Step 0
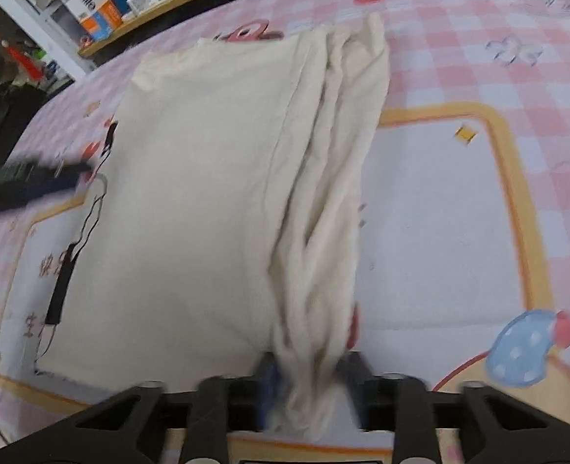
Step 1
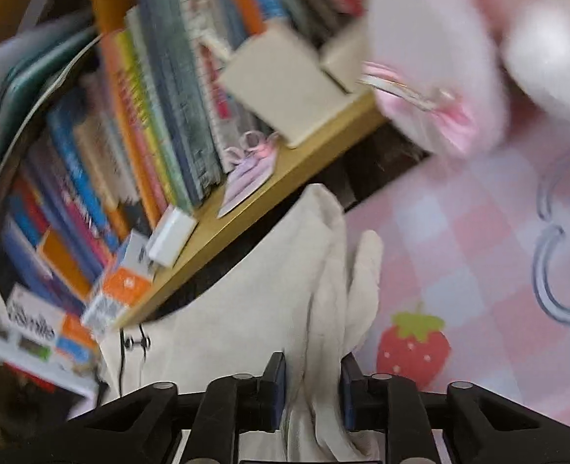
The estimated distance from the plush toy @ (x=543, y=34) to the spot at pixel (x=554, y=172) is 2.7 in.
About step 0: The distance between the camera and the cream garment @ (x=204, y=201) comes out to 7.9 in.
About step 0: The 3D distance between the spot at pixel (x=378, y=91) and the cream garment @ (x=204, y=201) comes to 5.1 in.
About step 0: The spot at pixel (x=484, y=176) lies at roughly 7.1 in from the camera.
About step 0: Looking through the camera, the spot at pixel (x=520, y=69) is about 8.1 in away.
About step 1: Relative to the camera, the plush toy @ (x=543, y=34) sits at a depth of 3.5 in.
